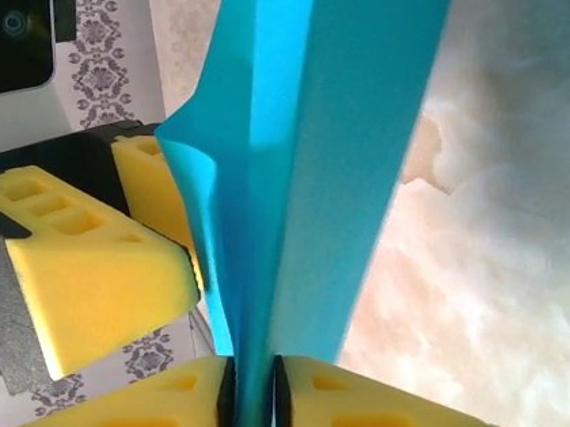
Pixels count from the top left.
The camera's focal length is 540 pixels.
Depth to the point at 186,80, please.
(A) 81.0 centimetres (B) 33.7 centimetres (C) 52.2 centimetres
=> (C) 52.2 centimetres
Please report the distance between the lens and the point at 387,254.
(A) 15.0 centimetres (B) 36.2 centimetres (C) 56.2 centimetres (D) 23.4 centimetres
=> (D) 23.4 centimetres
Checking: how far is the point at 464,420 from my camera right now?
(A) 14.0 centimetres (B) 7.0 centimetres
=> (B) 7.0 centimetres
